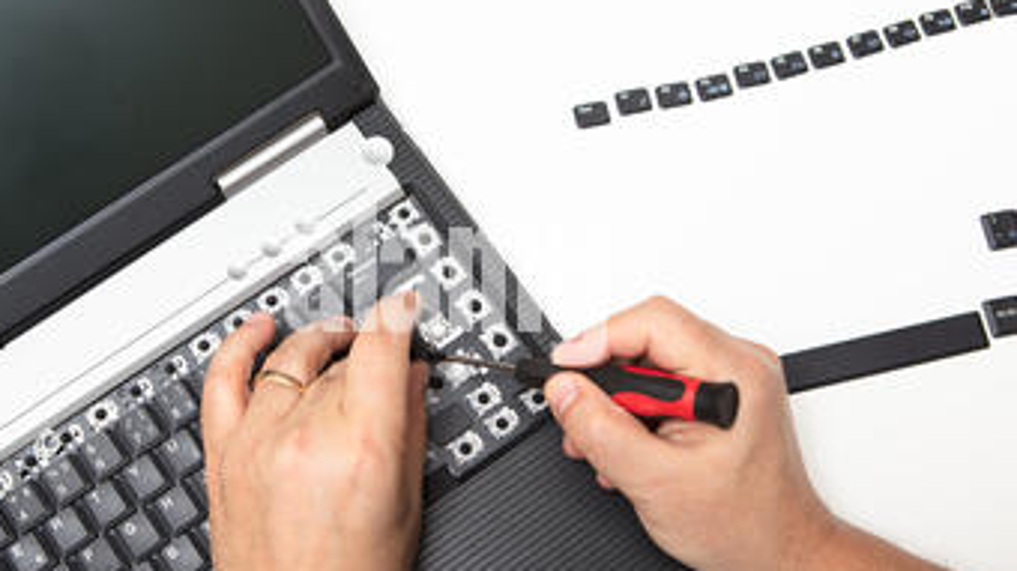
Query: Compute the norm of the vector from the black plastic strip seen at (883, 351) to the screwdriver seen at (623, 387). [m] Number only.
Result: 0.126
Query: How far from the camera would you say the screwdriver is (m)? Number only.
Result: 0.563
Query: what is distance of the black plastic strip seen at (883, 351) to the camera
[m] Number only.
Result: 0.616
